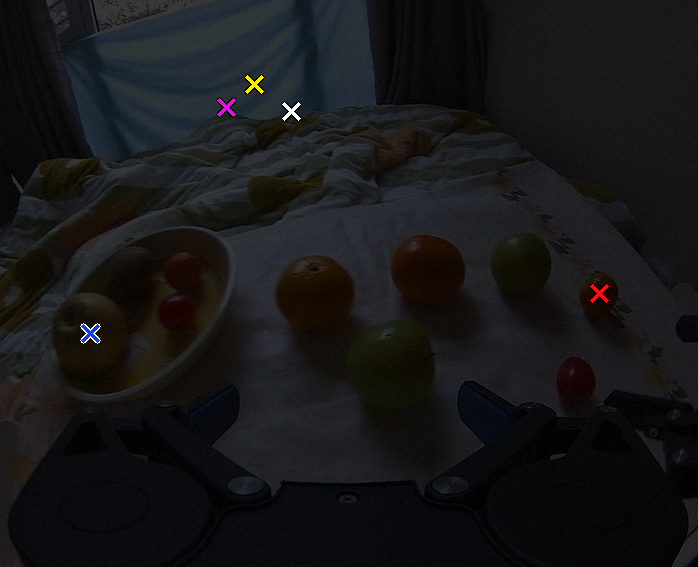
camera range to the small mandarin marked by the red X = 22.7 centimetres.
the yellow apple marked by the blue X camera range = 20.6 centimetres.
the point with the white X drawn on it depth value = 136.6 centimetres.
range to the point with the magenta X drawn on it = 128.0 centimetres.
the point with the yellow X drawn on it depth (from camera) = 124.9 centimetres.
